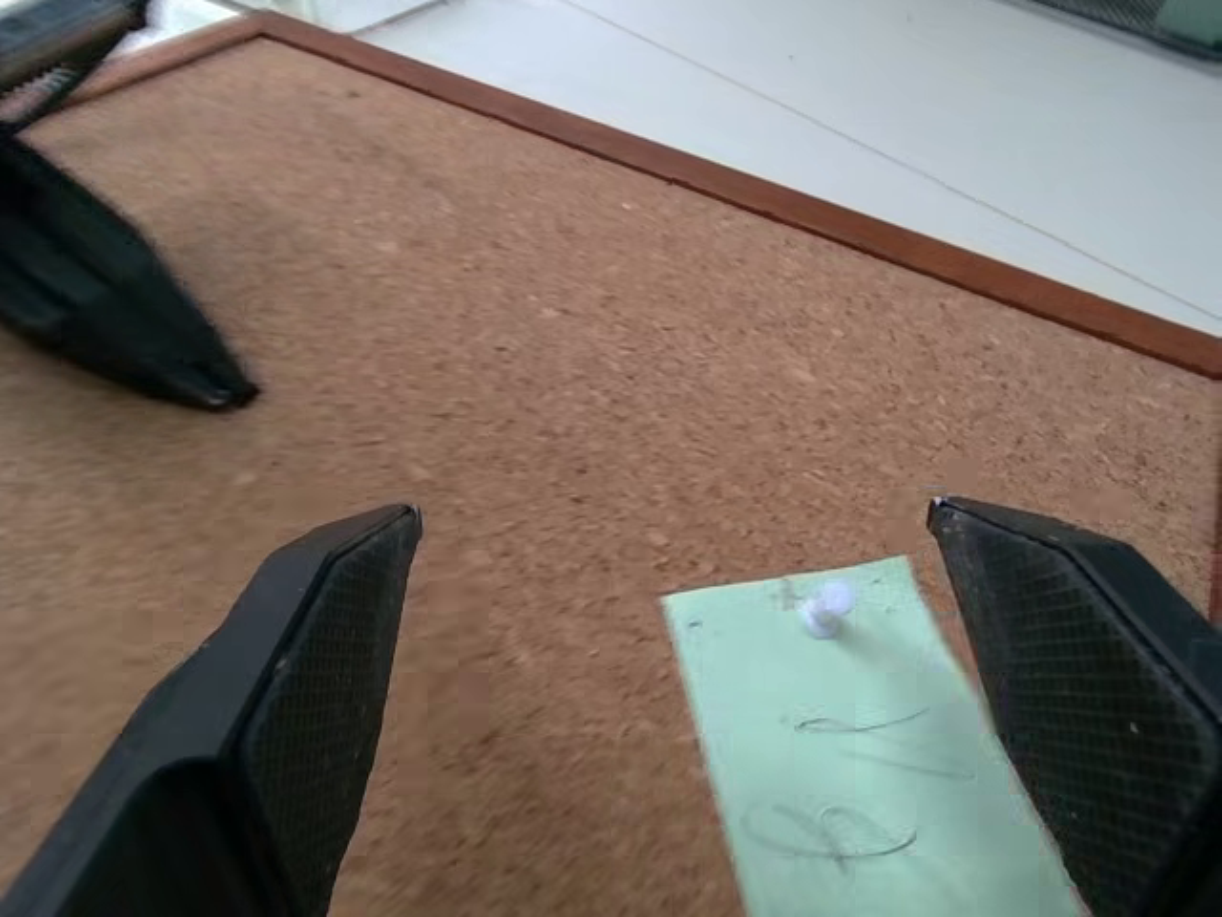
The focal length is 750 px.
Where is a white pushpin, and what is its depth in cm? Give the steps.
Position in the image: (825, 610)
Endpoints: (807, 630), (850, 587)
Size in the image = √((850 - 807)² + (630 - 587)²) = 61 px
True size ≈ 1.2 cm
Distance from the camera = focal length · true size / size in the image = 750 · 1.2 / 61 = 14.8 cm
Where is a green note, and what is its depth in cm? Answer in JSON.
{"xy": [854, 816], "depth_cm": 12.1}
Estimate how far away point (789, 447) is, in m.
0.17
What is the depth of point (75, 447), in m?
0.16
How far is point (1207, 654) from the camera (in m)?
0.06
